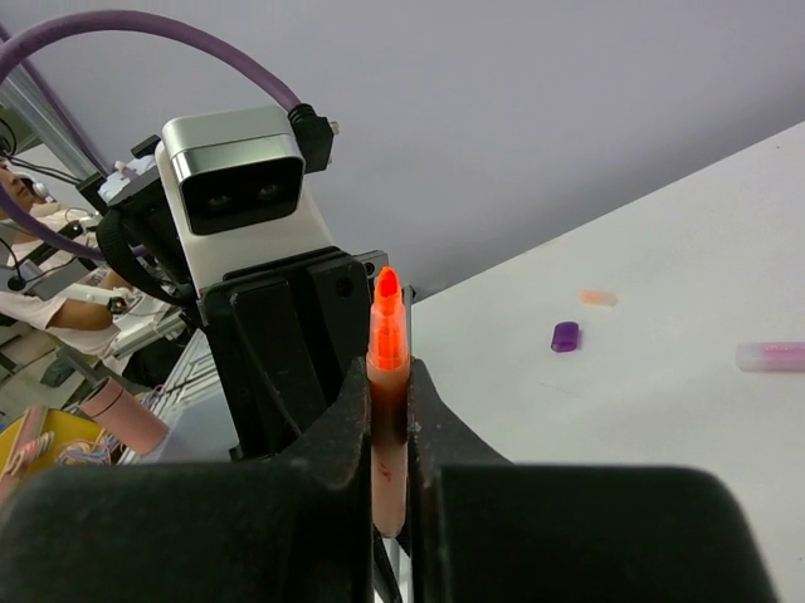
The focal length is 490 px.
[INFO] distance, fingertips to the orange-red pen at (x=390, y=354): 3.6 centimeters
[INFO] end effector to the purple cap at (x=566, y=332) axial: 23.0 centimeters
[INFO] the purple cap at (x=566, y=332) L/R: right
